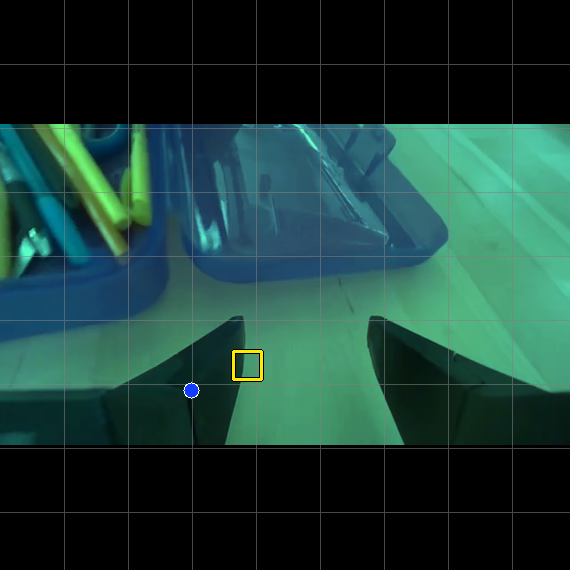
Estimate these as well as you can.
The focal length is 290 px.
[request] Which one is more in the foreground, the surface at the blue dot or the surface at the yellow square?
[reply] The surface at the blue dot
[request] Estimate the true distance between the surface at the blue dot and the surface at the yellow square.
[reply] Around 6.2 cm
